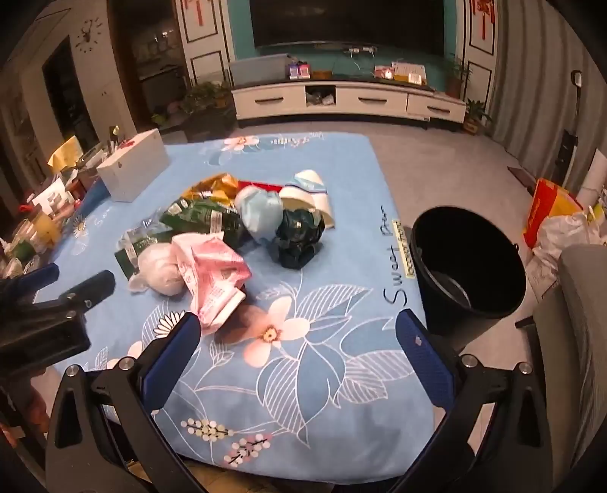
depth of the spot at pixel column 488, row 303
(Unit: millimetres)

around 334 millimetres

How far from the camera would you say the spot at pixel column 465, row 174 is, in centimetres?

around 130.0 centimetres

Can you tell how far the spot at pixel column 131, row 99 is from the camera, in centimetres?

around 180.7 centimetres

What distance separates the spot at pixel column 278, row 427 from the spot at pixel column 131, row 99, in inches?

around 126.5 inches

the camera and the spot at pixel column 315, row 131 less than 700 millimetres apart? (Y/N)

N

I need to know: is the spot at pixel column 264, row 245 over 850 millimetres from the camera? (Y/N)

N

